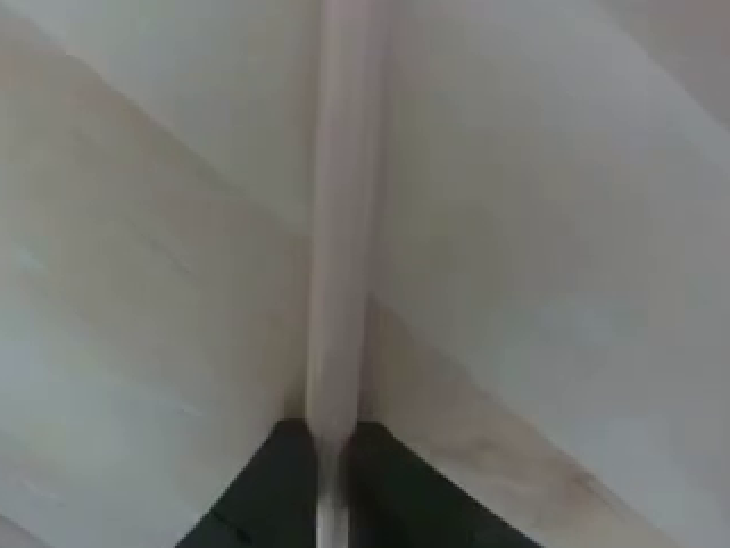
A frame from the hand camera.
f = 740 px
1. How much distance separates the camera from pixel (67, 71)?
Pixel (67, 71) sits about 87 mm away.
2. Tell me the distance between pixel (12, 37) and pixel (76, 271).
I get 30 mm.
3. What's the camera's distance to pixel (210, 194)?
That's 93 mm.
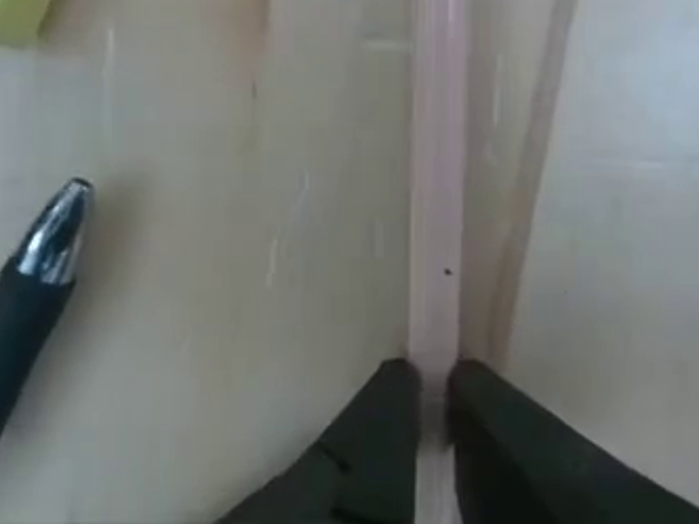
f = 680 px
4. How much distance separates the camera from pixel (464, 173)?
Pixel (464, 173) sits about 87 mm away.
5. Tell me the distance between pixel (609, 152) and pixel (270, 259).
I get 46 mm.
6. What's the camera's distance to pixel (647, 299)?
That's 88 mm.
